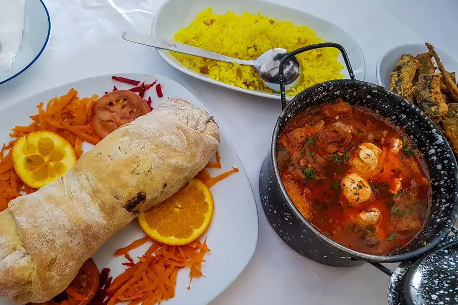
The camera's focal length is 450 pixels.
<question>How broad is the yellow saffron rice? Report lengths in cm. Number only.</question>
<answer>8</answer>
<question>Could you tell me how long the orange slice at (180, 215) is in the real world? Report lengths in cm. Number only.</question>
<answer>7</answer>
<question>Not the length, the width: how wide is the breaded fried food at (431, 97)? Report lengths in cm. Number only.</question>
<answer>3</answer>
